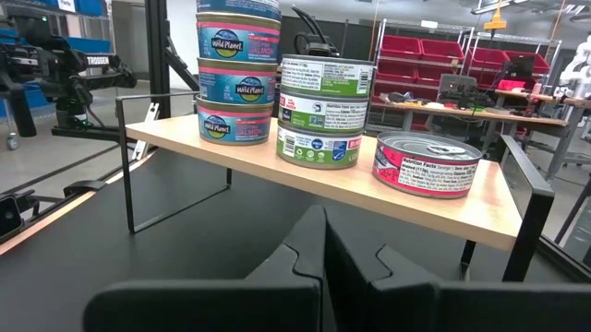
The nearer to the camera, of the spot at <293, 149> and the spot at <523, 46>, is the spot at <293, 149>.
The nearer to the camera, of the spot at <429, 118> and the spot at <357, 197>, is the spot at <357, 197>.
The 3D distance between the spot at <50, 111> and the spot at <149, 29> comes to 3.98 m.
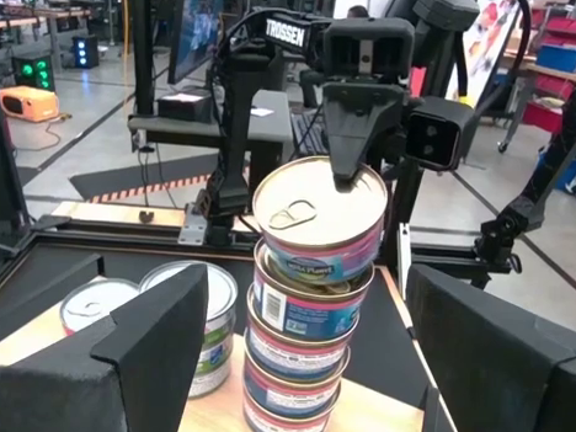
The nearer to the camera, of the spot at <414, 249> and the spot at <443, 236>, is the spot at <414, 249>.
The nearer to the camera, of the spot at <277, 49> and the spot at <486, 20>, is the spot at <277, 49>.
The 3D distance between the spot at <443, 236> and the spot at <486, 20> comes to 3.34 m.
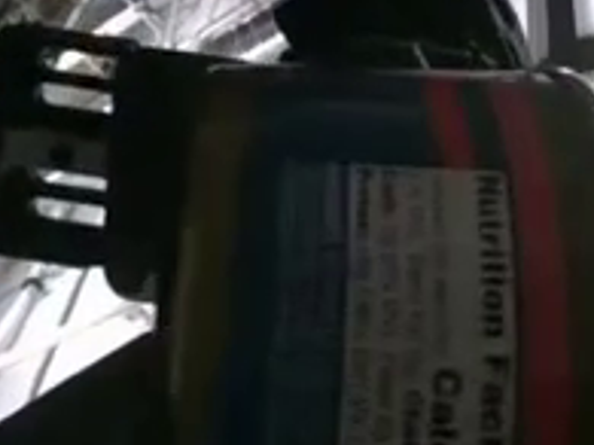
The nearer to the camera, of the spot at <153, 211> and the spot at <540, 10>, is the spot at <153, 211>.
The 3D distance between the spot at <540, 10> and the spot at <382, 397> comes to 2.22 m.
